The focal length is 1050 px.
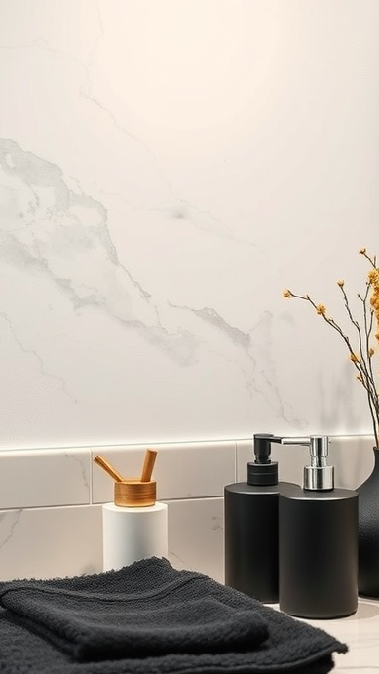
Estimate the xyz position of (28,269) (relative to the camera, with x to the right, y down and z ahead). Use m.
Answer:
(-0.20, -0.08, 1.30)

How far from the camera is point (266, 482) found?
125cm

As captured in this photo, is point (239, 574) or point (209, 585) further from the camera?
point (239, 574)

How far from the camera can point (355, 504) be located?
1.13 metres

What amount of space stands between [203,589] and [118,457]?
1.10 feet

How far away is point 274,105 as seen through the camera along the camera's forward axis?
4.61ft

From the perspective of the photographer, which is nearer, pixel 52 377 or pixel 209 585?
pixel 209 585

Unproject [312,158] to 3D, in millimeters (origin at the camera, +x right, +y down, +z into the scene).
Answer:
(165, -239, 1419)

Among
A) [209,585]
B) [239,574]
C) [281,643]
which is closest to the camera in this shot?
[281,643]

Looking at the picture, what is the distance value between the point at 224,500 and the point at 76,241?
372mm

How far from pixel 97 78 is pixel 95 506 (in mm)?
534

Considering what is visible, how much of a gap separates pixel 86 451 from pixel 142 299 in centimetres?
20

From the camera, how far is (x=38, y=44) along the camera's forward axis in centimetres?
132

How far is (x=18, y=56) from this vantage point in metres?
1.31

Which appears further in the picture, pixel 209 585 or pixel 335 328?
pixel 335 328

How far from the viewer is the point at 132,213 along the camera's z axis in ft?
4.41

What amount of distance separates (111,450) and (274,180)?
0.42 meters

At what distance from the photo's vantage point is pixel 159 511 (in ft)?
3.93

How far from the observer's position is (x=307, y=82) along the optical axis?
1421 millimetres

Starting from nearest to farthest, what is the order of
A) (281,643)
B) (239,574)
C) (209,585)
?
(281,643) < (209,585) < (239,574)

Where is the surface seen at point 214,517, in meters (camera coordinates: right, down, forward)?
(0.03, 0.23, 1.35)

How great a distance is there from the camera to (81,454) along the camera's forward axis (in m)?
1.29

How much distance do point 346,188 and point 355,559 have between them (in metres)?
0.53
